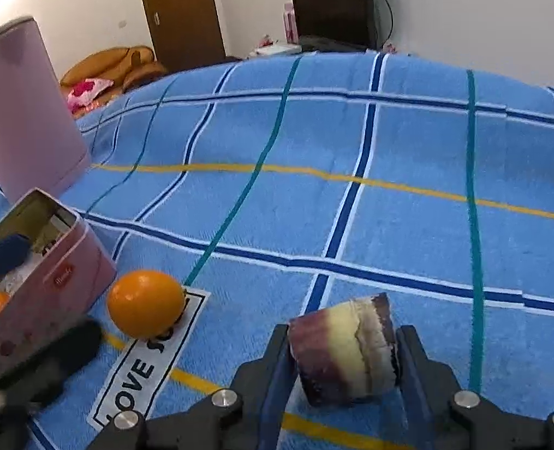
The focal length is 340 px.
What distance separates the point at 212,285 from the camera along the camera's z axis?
18.4cm

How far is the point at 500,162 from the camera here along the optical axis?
7.65 inches

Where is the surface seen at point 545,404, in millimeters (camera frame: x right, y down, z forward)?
(105, 73, 88)

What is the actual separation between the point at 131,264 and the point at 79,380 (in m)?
0.087

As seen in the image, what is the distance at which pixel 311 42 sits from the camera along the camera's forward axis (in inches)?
74.59

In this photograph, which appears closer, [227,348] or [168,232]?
[227,348]

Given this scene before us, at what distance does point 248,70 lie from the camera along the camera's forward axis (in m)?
0.310

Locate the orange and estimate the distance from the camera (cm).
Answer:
(146,304), 15.2 cm

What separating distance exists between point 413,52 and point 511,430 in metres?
1.693

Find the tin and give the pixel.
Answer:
(49, 293)

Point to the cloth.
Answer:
(393,228)

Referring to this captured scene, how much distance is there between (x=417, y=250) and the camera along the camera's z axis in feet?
0.549

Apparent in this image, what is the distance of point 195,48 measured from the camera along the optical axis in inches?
151.86

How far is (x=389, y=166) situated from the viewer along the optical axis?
0.226 metres

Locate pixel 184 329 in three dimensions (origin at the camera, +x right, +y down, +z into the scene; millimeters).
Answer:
(-50, 53, 165)

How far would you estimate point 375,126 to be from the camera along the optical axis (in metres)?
0.240

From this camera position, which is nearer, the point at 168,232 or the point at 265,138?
the point at 168,232

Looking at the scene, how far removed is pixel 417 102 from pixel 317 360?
209 millimetres

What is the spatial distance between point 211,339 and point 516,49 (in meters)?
1.349

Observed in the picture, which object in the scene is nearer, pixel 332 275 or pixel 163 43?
pixel 332 275
